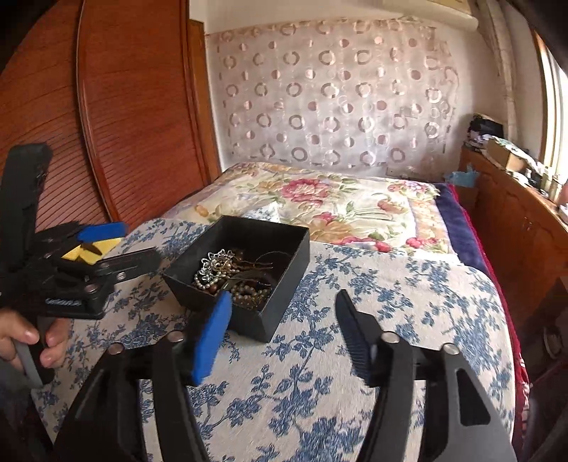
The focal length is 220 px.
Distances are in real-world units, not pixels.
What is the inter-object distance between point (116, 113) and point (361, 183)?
1.310 metres

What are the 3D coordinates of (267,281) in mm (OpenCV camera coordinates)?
(-18, 47, 243)

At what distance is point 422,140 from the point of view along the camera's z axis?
1496 mm

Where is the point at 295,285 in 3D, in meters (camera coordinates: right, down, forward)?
(0.014, 0.051, 0.241)

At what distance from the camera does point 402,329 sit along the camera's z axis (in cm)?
19.1

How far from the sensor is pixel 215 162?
7.101 feet

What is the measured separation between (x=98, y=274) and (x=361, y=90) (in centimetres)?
203.4

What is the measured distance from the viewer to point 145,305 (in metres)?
0.244

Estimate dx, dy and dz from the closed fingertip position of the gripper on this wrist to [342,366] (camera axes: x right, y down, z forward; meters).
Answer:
(0.054, 0.080, 0.043)

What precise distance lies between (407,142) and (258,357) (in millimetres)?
2029

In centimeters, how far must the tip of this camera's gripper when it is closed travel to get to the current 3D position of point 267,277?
11.7

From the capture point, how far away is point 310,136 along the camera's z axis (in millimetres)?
1868

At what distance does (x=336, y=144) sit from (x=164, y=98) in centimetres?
149.2

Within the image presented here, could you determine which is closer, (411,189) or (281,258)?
(281,258)

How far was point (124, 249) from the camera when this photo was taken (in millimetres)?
356

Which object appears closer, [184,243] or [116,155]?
[184,243]

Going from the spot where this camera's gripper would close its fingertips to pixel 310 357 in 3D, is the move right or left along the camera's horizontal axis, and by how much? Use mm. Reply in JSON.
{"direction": "right", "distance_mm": 25}

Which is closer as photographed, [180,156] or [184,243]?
[184,243]

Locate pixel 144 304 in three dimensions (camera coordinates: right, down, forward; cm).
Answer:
(-18.9, 8.8, 24.6)

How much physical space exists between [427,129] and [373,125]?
0.509m

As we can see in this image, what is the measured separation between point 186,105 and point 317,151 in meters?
1.274

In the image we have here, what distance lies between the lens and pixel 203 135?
1.227m

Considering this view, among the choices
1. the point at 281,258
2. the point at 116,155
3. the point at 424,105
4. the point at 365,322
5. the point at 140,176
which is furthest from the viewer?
the point at 424,105

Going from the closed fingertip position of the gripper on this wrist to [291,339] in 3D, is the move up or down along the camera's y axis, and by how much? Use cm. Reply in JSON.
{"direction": "down", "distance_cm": 6.2}

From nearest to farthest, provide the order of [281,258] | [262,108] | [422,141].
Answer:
[281,258] → [422,141] → [262,108]

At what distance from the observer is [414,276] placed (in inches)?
9.71

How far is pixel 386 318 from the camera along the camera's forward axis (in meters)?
0.205
